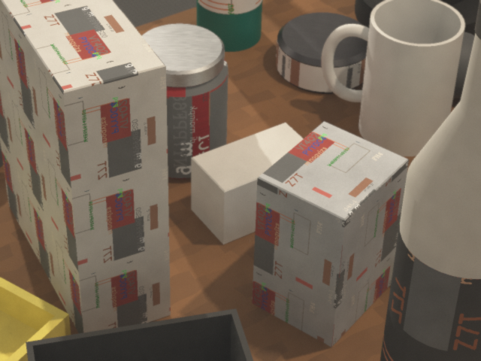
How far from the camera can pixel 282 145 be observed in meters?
0.904

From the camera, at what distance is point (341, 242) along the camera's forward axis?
0.757 m

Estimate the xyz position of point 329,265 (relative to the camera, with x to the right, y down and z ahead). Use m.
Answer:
(0.057, 0.054, 0.775)

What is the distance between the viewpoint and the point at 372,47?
3.099ft

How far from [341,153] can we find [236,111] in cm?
24.2

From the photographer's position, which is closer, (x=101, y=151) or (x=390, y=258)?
(x=101, y=151)

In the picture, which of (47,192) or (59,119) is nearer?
(59,119)

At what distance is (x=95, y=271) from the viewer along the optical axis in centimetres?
77.8

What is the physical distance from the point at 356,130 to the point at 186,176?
0.519 ft

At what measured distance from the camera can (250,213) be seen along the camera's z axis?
35.11 inches

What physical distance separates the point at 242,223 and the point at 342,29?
0.185 m

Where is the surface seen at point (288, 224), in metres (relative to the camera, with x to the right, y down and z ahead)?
(0.031, 0.028, 0.780)

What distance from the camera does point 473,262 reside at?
0.650m

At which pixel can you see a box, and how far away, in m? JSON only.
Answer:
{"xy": [327, 231], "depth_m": 0.760}

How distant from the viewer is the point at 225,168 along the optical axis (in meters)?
0.882

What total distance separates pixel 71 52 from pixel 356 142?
0.206 metres

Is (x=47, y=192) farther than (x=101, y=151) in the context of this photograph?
Yes

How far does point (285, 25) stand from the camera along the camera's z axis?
106.6cm
